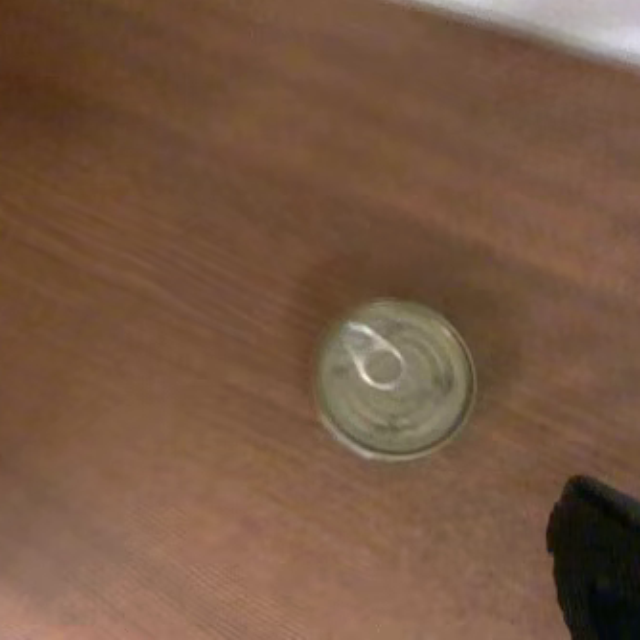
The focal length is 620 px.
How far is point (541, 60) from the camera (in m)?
0.378
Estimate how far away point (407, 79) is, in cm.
38.4
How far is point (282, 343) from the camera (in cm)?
34.0
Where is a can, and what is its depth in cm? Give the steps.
Location: (393, 365)
Opposite edges: (315, 379), (474, 379)
Span in pixels = 474 − 315 = 159 px
Physical span ≈ 7.4 cm
Distance from the camera = focal length × physical span / span in pixels = 620 × 7.4 / 159 = 28.9 cm
